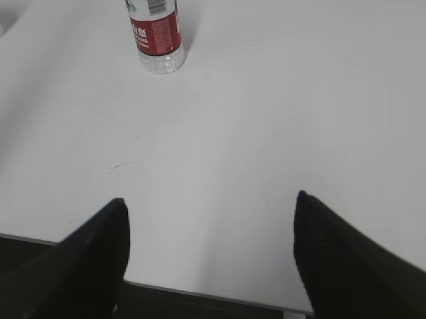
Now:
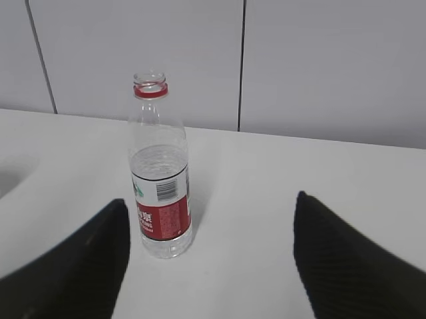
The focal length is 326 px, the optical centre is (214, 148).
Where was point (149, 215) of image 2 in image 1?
[144, 31]
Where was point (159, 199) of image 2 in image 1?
[151, 13]
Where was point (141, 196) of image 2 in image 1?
[134, 11]
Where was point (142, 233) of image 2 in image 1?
[140, 51]
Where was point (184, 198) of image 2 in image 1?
[173, 14]
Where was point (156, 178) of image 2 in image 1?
out of view
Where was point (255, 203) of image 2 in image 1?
[239, 28]
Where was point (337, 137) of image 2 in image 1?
out of view
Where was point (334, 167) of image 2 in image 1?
out of view
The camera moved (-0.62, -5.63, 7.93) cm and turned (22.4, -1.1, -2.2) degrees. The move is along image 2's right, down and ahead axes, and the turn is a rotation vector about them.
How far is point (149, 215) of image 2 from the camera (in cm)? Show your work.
In image 1: (144, 31)
Lens distortion: small
With the camera's turn undone = (144, 31) rotated by (-22.4, 1.1, 2.2) degrees = (156, 161)
Disparity in y = 161 − 215 = -54 px
Pixels from centre = 161 − 148 = 13 px
Depth = (focal length × move down − pixels from centre × move ahead) ÷ disparity = (326 × (-5.63) − 13 × 7.93) ÷ (-54) = (-1835.38 − 103.09) ÷ (-54) = -1938.47 ÷ (-54) = 35.9 cm
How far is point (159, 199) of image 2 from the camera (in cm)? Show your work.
In image 1: (151, 13)
Lens distortion: small
With the camera's turn undone = (151, 13) rotated by (-22.4, 1.1, 2.2) degrees = (165, 146)
Disparity in y = 146 − 199 = -53 px
Pixels from centre = 146 − 148 = -2 px
Depth = (focal length × move down − pixels from centre × move ahead) ÷ disparity = (326 × (-5.63) − (-2) × 7.93) ÷ (-53) = (-1835.38 − (-15.86)) ÷ (-53) = -1819.52 ÷ (-53) = 34.3 cm
